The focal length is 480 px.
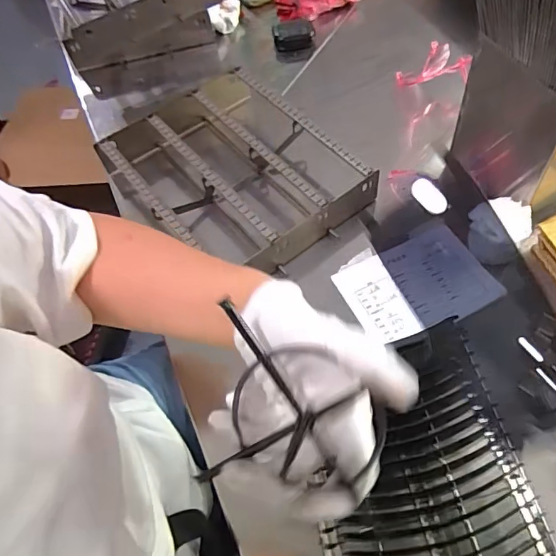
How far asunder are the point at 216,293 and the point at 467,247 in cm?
40.0

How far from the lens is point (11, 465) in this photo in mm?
245

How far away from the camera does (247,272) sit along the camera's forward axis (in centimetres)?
33.5

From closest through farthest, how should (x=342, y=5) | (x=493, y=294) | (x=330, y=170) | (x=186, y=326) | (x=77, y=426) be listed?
(x=77, y=426)
(x=186, y=326)
(x=493, y=294)
(x=330, y=170)
(x=342, y=5)

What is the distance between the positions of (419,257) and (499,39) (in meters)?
0.257

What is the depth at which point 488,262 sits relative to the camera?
1.940 feet

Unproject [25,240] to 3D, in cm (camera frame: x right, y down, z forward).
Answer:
(-17.3, -2.5, 34.5)

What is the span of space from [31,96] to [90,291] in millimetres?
1001

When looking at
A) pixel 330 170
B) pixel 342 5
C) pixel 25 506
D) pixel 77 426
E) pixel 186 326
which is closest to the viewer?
pixel 25 506

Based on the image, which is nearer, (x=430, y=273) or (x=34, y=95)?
(x=430, y=273)

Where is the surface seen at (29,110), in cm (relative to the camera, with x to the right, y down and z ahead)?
(-56.8, -38.5, 116.1)

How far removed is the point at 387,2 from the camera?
0.907m

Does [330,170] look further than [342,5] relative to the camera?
No

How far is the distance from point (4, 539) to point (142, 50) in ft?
2.765

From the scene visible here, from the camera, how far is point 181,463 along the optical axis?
0.471m

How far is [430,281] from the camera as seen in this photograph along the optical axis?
1.928 ft

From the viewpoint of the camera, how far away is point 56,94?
1182 millimetres

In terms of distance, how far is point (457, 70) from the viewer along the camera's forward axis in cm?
75.8

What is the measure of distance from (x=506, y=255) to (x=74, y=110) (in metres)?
0.986

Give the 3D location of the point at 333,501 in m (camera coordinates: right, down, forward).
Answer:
(0.032, 0.124, 0.261)

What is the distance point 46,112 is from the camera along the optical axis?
3.742 ft

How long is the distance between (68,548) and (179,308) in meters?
0.158

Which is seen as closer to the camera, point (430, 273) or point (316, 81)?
point (430, 273)
